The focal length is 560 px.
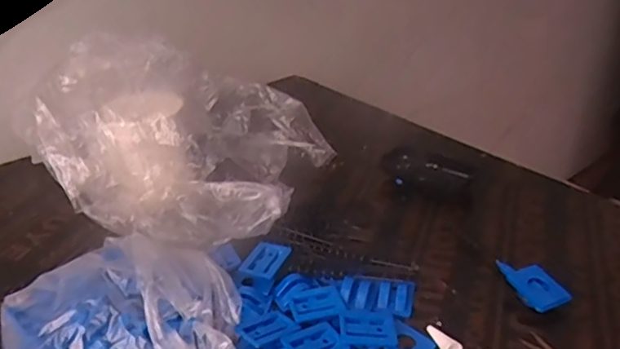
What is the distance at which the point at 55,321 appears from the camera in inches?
16.74

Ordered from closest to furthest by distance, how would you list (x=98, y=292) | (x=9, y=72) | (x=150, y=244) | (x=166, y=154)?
(x=98, y=292) → (x=150, y=244) → (x=166, y=154) → (x=9, y=72)

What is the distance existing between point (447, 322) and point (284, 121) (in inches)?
12.10

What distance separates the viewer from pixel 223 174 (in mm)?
629

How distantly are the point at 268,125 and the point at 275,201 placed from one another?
18.8 cm

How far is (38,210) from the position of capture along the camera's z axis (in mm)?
637

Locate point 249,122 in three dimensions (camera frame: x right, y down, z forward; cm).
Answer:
(-7.2, -6.2, 66.6)

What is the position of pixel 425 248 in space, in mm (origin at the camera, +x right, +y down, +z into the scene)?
(114, 73, 552)

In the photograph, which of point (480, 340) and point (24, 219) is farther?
point (24, 219)

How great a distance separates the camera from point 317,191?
26.11 inches

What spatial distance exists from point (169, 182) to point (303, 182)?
0.163 metres

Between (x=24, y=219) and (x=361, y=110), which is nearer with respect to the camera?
(x=24, y=219)

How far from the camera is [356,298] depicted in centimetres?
48.1

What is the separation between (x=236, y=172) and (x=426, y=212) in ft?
0.707

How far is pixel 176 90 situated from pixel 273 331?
1.029 ft

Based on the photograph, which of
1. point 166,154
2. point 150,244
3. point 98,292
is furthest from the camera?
point 166,154

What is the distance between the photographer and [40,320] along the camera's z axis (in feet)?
1.419

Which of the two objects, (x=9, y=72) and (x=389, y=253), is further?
(x=9, y=72)

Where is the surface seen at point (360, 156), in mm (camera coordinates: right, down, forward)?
(66, -24, 724)

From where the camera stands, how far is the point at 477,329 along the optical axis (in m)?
0.455

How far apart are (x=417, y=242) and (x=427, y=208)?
6.5cm

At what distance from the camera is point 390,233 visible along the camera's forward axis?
1.889 feet

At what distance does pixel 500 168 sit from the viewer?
2.195 feet
